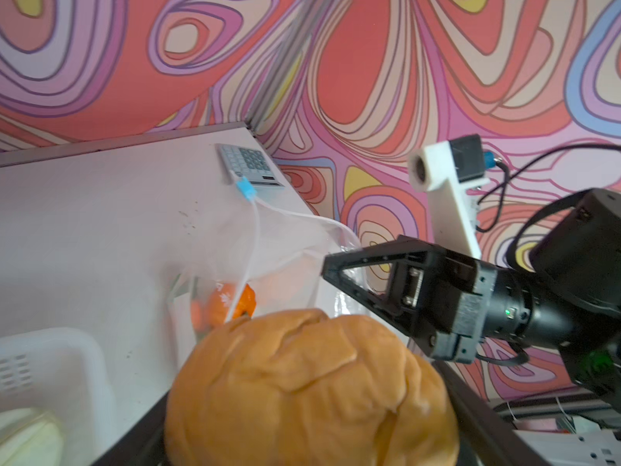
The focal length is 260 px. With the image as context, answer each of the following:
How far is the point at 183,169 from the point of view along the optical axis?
0.55m

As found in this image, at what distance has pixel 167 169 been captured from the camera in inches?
20.53

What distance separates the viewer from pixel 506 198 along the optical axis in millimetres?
515

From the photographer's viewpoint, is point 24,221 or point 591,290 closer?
point 591,290

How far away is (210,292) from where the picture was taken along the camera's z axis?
0.45m

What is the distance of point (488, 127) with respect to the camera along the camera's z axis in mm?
488

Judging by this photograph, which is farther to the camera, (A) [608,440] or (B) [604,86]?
(B) [604,86]

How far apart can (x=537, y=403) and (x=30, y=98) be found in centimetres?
113.6

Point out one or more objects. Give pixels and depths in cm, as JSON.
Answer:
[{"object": "potato", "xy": [306, 387], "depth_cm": 6.2}]

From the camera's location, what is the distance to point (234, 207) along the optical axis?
1.876ft

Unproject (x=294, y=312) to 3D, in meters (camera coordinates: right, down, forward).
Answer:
(-0.005, 0.022, 0.078)

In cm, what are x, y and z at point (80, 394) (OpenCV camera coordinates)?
(-22.7, 14.9, 26.6)

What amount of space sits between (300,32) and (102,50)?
0.41 m

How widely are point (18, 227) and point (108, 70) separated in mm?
249

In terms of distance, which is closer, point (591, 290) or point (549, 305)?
point (591, 290)

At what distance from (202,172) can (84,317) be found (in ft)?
1.05

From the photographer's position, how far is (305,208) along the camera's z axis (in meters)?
0.71

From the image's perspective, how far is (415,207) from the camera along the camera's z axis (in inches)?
24.54
